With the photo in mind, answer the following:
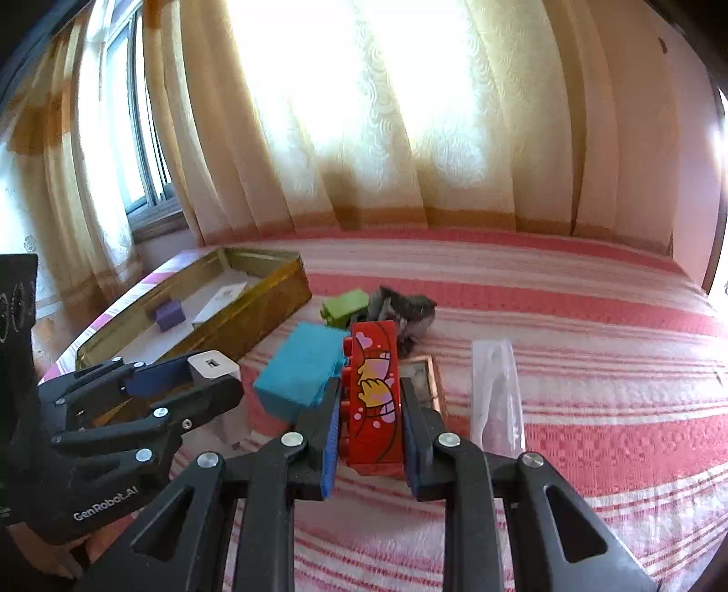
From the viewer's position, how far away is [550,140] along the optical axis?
0.290 m

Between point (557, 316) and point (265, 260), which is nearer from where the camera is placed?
point (557, 316)

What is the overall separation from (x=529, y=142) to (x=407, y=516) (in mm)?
471

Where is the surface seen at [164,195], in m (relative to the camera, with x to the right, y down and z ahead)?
(-0.736, -0.430, 0.745)

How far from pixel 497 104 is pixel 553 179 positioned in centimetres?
14.2

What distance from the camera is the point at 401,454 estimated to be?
90 mm

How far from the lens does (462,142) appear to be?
341 mm

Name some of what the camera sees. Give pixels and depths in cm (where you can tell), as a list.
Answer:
- blue brick (298, 375): 15.6 cm
- sunlit window (132, 136)
- striped bedspread (568, 345): 19.5 cm
- red brick (373, 391): 10.2 cm

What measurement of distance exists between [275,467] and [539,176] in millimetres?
473

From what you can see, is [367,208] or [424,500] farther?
[367,208]

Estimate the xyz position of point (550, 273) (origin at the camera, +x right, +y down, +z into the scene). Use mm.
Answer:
(226, -50, 290)

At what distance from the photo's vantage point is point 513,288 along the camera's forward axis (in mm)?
277

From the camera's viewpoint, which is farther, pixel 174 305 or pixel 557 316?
pixel 174 305

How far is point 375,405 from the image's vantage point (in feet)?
0.324

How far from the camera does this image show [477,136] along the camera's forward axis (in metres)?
0.323

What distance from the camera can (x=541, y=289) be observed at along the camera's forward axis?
0.267m

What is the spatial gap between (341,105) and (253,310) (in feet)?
1.163

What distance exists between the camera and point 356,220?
0.494 metres
